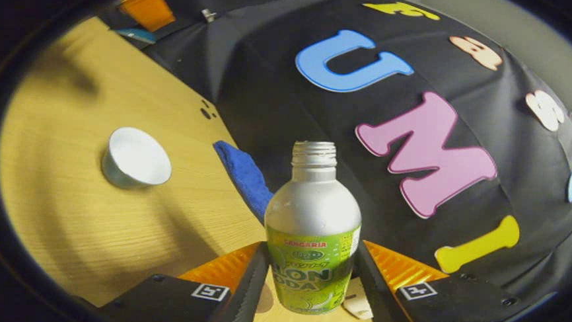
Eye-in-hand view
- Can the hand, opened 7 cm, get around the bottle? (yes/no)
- yes
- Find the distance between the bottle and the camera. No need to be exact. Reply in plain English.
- The depth of the bottle is 11 cm.
